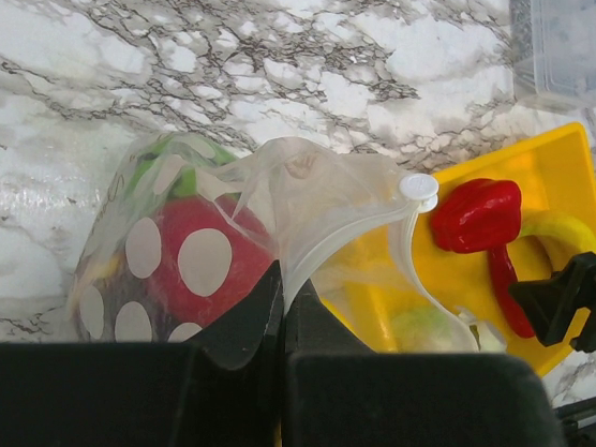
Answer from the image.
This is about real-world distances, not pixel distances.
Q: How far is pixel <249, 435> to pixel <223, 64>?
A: 13.4 inches
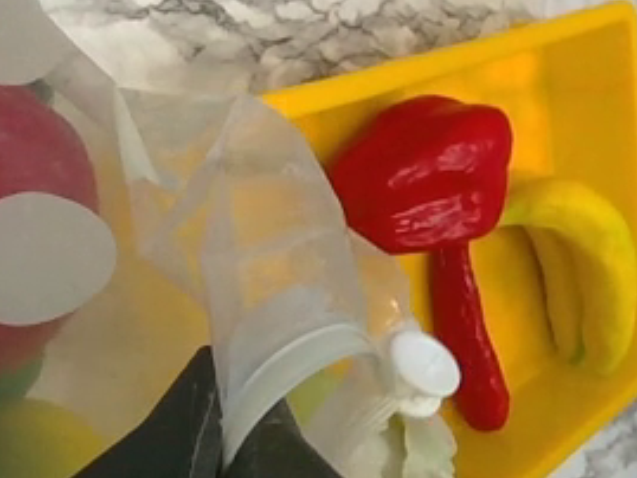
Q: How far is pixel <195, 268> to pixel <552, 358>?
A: 20.1 inches
